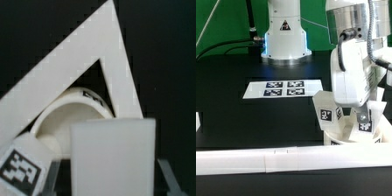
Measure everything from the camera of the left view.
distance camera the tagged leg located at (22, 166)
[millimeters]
105 mm
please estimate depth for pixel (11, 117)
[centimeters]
11.4 cm
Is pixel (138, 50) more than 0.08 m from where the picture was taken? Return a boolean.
True
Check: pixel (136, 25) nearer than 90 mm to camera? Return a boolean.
False
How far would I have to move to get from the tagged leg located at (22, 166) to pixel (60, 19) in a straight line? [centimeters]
8.3 cm
